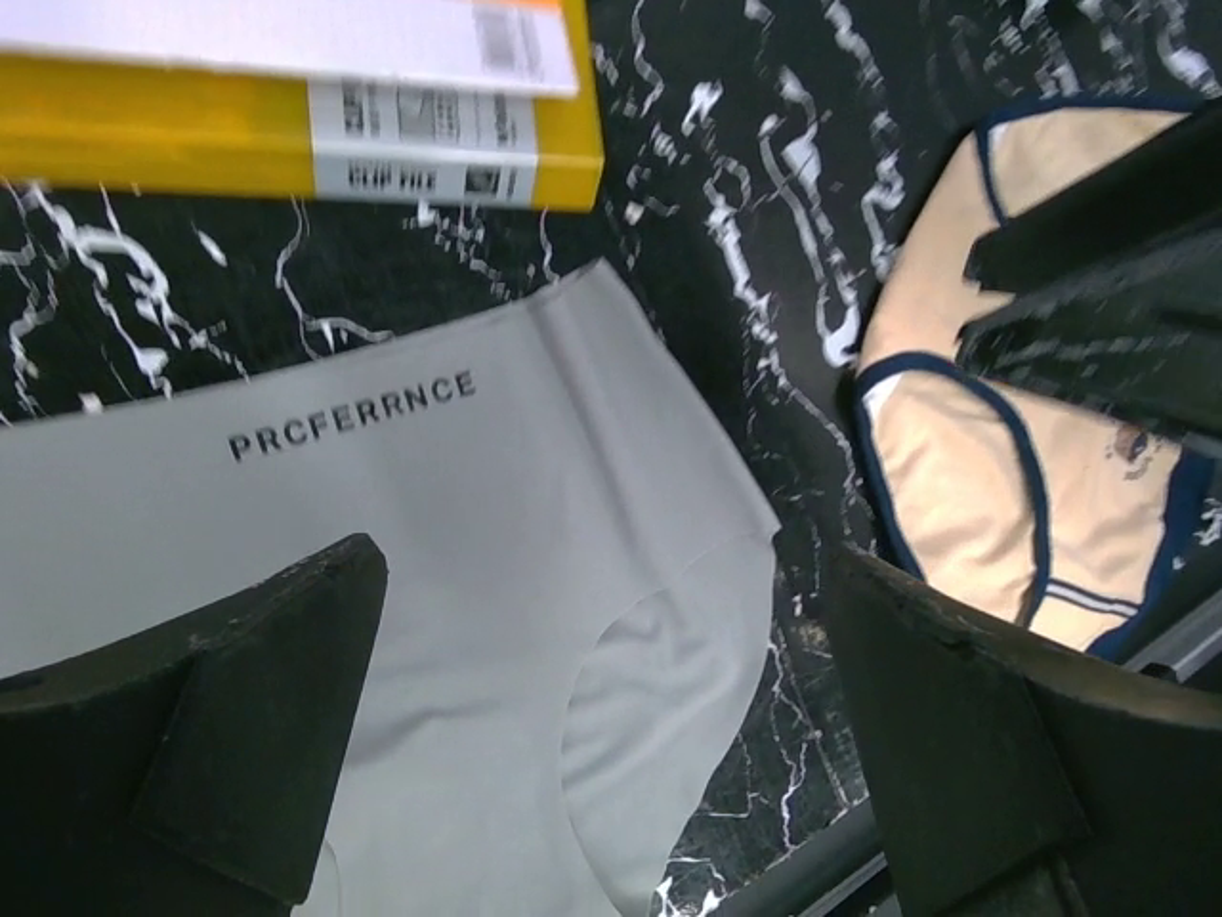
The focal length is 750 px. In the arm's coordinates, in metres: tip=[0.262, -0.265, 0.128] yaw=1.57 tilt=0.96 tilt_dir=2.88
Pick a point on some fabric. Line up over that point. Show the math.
Fabric: at (569, 520)
Going straight down, the gripper lands at: (492, 534)
Offset right in the picture ≈ 0.028 m
Offset up in the picture ≈ 0.005 m
Picture right, in the arm's axes = (cos(yaw), sin(yaw)) = (cos(1.57), sin(1.57)) = (0.001, 1.000)
Picture up, in the arm's axes = (-sin(yaw), cos(yaw)) = (-1.000, 0.001)
Move = offset right * picture right + offset up * picture up = 0.028 * (0.001, 1.000) + 0.005 * (-1.000, 0.001) = (-0.005, 0.028) m
Goal = tip + move = (0.262, -0.265) + (-0.005, 0.028) = (0.257, -0.237) m
Length of the move = sqrt((-0.005)^2 + 0.028^2) = 0.028 m
Lined up before the move (within 0.02 m)? 0.028 >= 0.02, so no
